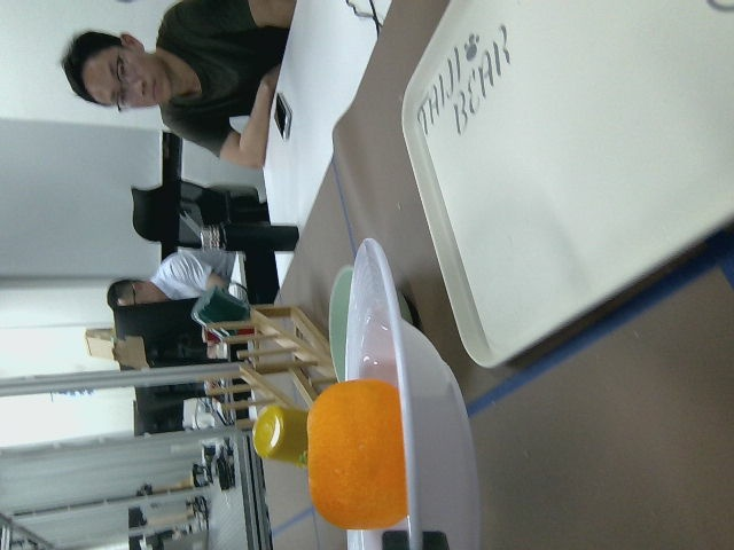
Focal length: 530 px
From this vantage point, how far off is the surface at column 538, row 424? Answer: 36.0 centimeters
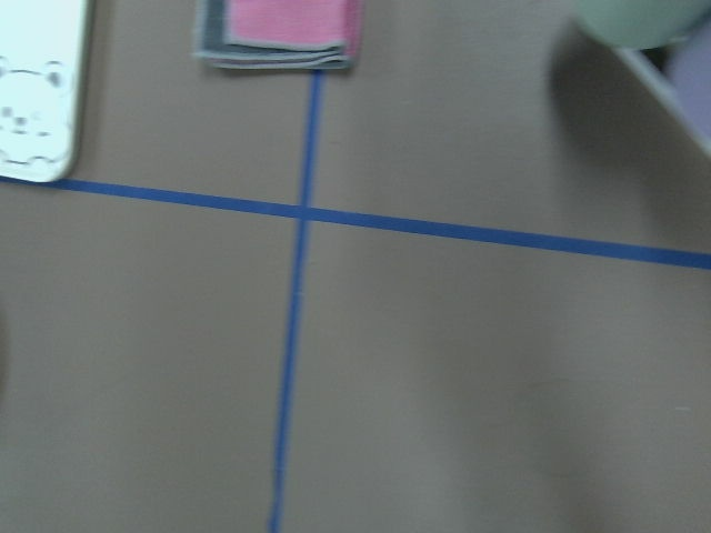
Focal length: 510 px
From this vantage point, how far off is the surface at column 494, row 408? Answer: 37.7 centimeters
